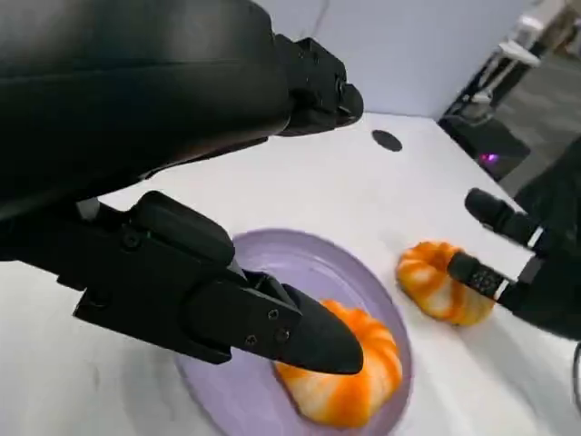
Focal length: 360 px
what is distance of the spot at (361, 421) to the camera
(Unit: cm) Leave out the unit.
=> 25
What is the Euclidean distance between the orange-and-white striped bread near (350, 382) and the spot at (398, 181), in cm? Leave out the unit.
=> 33
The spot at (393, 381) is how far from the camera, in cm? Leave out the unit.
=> 26
